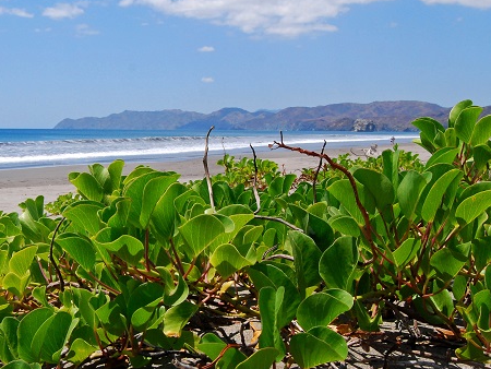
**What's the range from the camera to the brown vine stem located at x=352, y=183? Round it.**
about 97 centimeters

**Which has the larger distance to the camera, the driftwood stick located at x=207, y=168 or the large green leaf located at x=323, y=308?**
the driftwood stick

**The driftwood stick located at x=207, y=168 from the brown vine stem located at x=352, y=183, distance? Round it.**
about 30 centimeters

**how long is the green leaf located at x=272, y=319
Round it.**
about 8 centimeters

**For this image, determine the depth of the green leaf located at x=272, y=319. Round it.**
about 87 centimeters

